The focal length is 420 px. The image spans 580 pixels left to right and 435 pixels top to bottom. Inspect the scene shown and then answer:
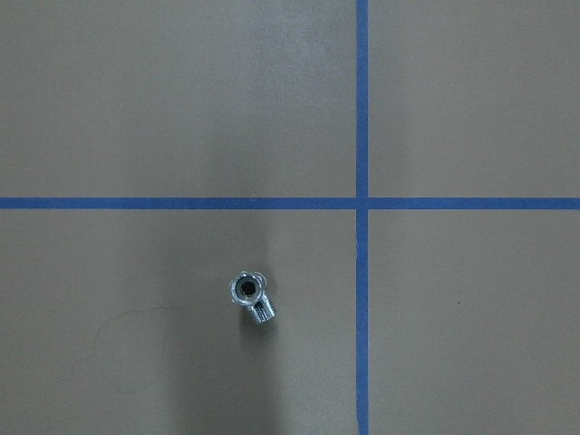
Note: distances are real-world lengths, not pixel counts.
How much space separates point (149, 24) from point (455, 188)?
303 millimetres

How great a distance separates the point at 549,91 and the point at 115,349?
432 millimetres

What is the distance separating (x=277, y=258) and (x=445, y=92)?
0.203 m

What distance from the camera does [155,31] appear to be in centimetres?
36.8

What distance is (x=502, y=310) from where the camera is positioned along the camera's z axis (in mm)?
350

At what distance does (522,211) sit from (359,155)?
145 mm

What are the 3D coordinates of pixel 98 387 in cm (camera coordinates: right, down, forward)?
(-16.3, 14.6, 35.5)

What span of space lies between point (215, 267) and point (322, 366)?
123mm

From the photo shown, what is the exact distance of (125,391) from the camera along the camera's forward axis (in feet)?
1.161

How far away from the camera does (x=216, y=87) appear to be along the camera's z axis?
36.5 centimetres

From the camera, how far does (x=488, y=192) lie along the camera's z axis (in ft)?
1.162

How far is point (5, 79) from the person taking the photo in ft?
1.212

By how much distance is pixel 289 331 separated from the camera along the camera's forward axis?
0.353 meters

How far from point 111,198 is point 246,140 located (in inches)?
5.04

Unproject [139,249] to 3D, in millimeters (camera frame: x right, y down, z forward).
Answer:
(-130, 29, 359)

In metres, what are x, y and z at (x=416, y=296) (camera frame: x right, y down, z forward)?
(0.106, 0.068, 0.352)

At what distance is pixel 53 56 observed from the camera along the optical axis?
1.212 ft

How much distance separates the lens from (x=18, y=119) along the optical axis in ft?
1.205
